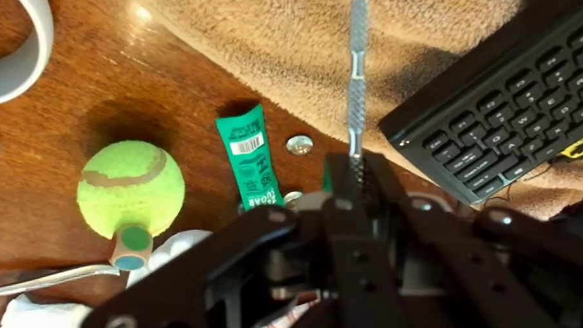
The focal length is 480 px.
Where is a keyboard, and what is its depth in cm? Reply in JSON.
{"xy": [581, 56], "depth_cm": 26.8}
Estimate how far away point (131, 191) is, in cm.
27.2
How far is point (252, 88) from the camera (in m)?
0.301
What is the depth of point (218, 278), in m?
0.097
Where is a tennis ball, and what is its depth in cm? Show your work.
Position in the image: (131, 185)
Opposite edges: (77, 191), (184, 185)
Span in pixels = √((184 - 77)² + (191 - 185)²) = 107 px
Actual span ≈ 6.2 cm
Depth = focal length · actual span / span in pixels = 480 · 6.2 / 107 = 27.8 cm
